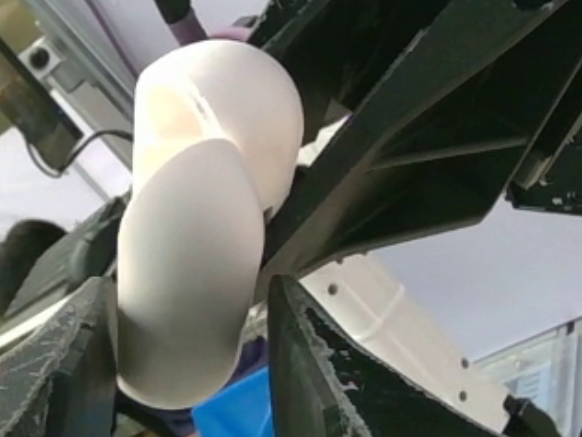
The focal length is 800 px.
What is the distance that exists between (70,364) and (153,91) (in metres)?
0.047

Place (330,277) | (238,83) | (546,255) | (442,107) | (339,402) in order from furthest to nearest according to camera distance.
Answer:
(546,255) > (330,277) > (442,107) > (238,83) > (339,402)

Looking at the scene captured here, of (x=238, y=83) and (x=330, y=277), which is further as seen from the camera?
(x=330, y=277)

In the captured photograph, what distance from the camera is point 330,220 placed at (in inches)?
6.41

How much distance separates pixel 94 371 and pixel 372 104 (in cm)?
7.6

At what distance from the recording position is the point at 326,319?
0.118m

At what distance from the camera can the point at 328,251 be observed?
0.173m

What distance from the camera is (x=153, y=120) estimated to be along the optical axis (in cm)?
12.6

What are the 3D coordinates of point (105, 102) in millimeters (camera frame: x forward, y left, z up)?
(886, 211, 132)

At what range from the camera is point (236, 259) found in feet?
0.398

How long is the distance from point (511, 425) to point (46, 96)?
1.617 feet

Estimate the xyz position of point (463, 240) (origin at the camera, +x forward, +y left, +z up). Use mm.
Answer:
(845, -175, -22)

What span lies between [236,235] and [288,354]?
1.9cm

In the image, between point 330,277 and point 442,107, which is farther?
point 330,277

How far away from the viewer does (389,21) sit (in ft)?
0.635

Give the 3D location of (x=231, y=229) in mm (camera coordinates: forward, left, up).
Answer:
(119, 9, -2)

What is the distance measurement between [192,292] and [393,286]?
16.08 inches

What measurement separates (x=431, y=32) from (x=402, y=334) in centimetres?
38.2

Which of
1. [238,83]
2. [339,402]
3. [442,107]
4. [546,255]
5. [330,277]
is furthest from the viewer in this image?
[546,255]

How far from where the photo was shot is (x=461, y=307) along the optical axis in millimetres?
896

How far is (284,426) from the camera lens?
0.381ft

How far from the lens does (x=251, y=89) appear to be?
126 millimetres

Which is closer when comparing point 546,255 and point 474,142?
point 474,142
